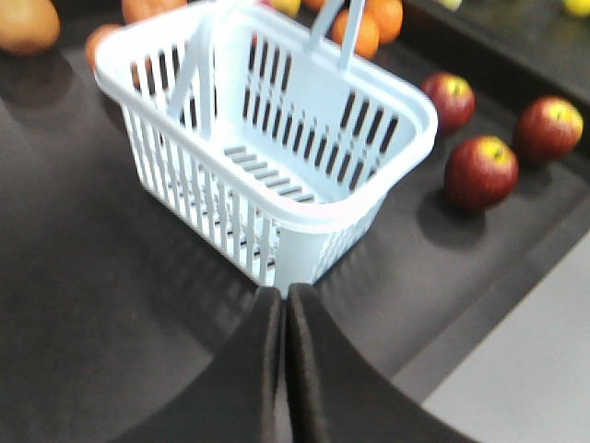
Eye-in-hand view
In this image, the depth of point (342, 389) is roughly 7 cm.
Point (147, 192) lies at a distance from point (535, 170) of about 50 cm.
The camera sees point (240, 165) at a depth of 53 cm.
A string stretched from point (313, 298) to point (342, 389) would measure 4 cm.
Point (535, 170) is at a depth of 61 cm.
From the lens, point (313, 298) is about 11 cm away.
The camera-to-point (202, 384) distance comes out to 7 cm.
